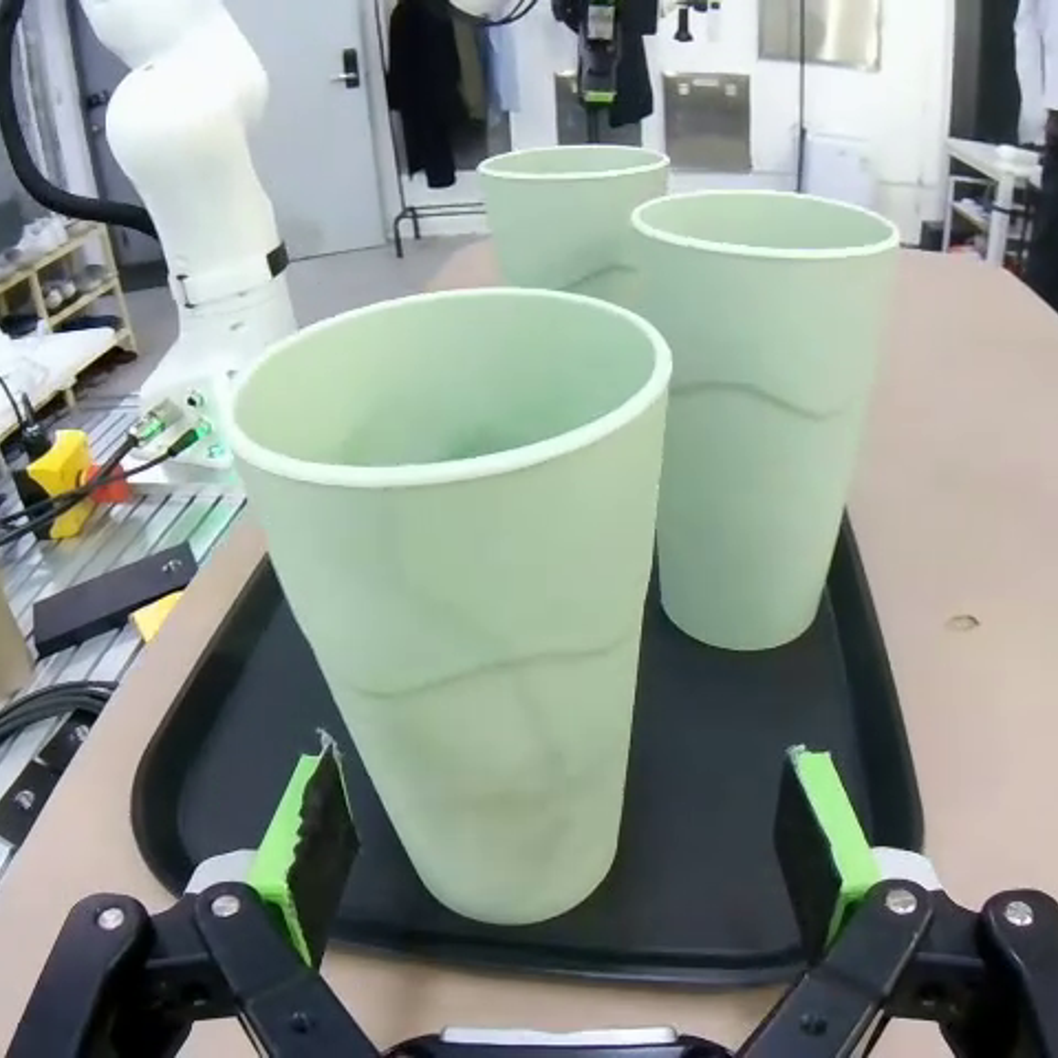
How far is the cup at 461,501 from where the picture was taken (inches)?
I'd say 4.6 in.

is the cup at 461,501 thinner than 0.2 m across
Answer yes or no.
Yes.

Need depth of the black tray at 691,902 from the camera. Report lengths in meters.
0.214 m.

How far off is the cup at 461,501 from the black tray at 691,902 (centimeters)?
About 15.4 cm.

